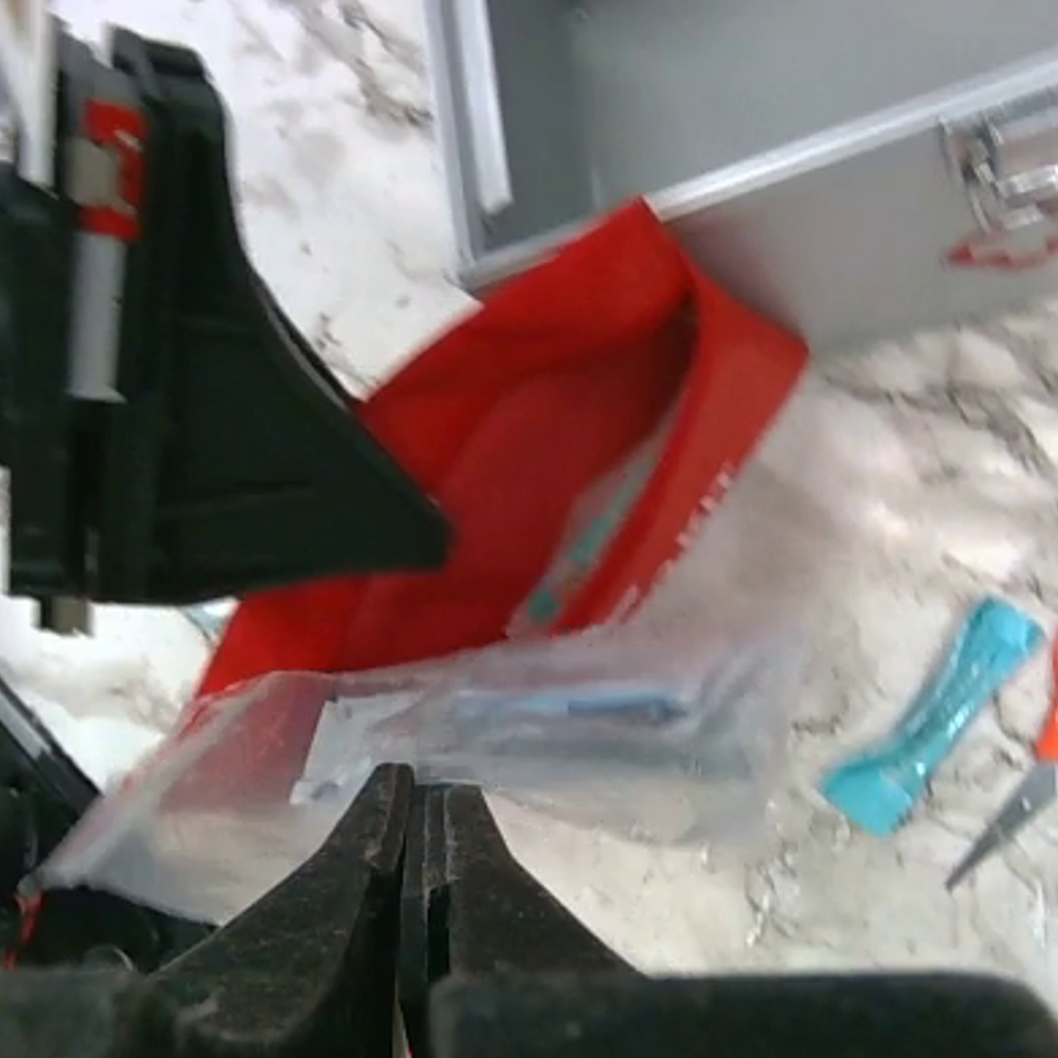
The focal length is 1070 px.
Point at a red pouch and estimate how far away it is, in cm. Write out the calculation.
Position in the image: (610, 342)
Endpoints: (368, 399), (611, 615)
Size in pixels = √((611 − 368)² + (615 − 399)²) = 325 px
Real size ≈ 7.4 cm
Depth = focal length × real size / size in pixels = 1070 × 7.4 / 325 = 24.4 cm
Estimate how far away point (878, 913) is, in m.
0.313
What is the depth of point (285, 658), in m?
0.266
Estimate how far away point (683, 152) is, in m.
0.354
